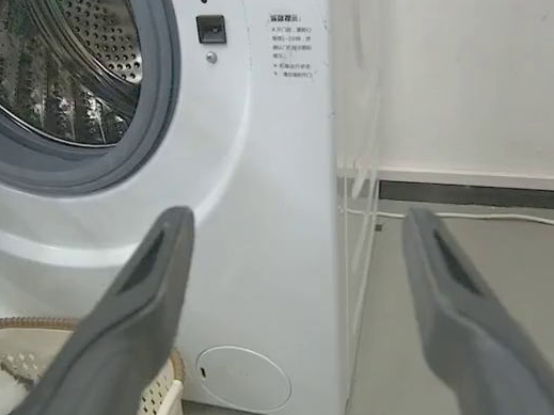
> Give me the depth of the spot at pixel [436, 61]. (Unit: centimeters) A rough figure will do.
87 centimeters
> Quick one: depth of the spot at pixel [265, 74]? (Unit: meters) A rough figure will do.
0.39 meters
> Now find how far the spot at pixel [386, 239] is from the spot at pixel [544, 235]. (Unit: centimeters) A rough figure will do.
27 centimeters
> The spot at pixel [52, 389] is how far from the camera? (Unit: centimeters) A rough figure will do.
7 centimeters
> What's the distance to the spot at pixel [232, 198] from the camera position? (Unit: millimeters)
460 millimeters
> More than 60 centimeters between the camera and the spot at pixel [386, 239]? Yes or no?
yes
